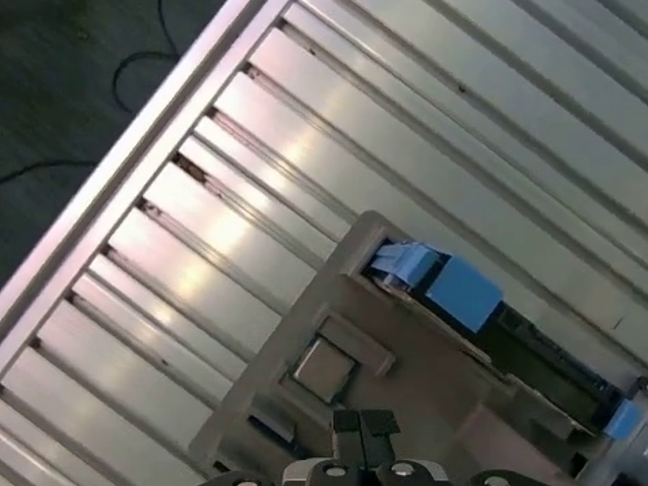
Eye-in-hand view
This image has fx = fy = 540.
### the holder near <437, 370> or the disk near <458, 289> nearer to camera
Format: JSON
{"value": "disk"}

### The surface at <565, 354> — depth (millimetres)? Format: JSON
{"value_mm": 225}

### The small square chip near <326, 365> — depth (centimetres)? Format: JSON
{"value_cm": 36.0}

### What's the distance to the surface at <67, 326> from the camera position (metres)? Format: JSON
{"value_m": 0.371}

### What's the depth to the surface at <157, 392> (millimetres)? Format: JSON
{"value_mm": 373}

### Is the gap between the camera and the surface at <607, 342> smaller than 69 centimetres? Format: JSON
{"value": true}

